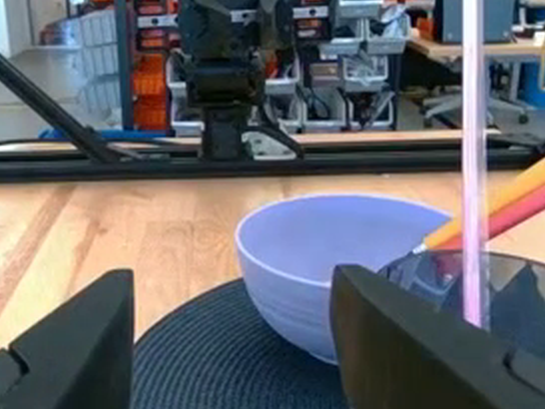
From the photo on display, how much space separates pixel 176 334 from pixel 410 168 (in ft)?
1.400

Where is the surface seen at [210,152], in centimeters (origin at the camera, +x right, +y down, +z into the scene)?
(-7.6, -6.2, 76.3)

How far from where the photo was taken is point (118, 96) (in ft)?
9.597

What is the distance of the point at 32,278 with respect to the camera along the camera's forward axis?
1.705 ft

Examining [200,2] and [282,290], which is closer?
[282,290]

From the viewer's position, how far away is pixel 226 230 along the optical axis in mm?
624

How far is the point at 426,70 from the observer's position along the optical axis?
12.077ft

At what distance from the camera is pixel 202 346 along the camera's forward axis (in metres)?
0.431

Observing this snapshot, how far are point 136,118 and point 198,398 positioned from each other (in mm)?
2604

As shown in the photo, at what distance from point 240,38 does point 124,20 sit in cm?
227.8

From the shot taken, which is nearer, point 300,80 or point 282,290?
point 282,290

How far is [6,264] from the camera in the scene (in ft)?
1.778

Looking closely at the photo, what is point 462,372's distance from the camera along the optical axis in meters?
0.073

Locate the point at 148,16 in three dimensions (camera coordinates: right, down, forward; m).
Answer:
(-0.536, -0.808, 2.705)

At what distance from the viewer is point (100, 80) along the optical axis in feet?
9.744

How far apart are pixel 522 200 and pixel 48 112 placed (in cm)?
53.5

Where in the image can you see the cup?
[526,308]
